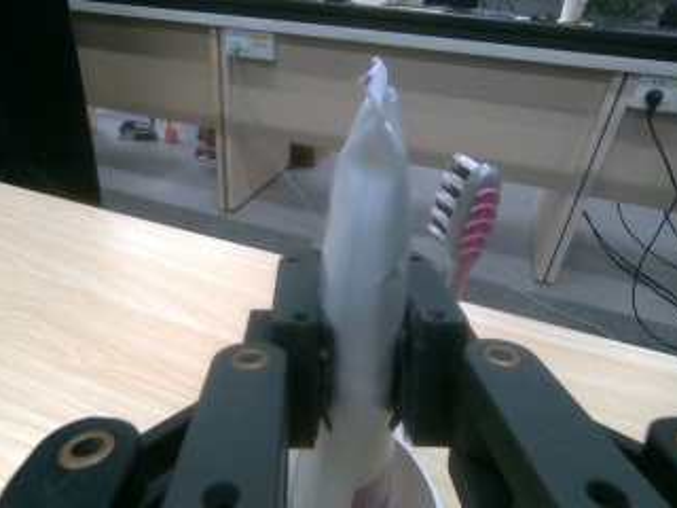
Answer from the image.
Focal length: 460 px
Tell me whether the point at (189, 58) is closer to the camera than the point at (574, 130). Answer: No.
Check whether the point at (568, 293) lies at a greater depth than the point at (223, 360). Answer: Yes.
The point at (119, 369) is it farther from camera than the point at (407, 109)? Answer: No.
